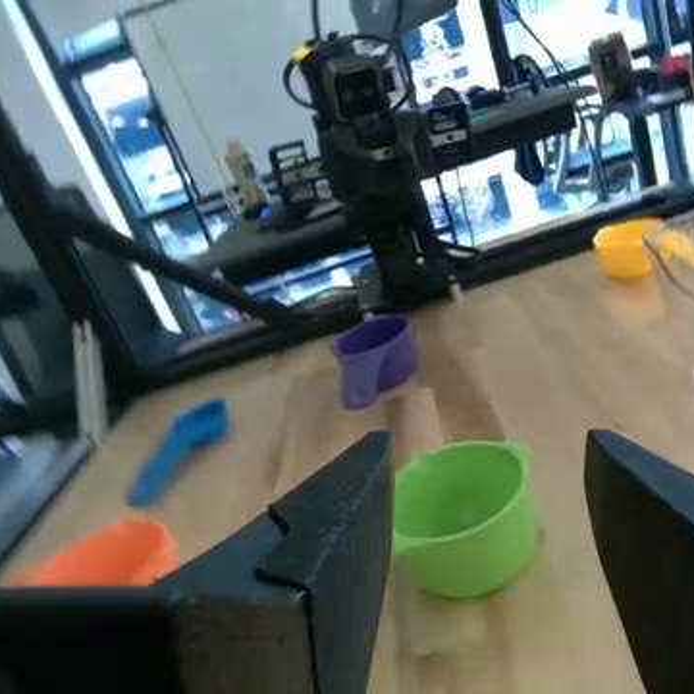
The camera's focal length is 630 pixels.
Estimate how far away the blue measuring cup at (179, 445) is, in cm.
56.9
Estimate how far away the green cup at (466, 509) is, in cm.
34.4
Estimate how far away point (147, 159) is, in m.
2.74
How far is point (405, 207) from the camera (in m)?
0.71
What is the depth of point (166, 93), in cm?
257.3
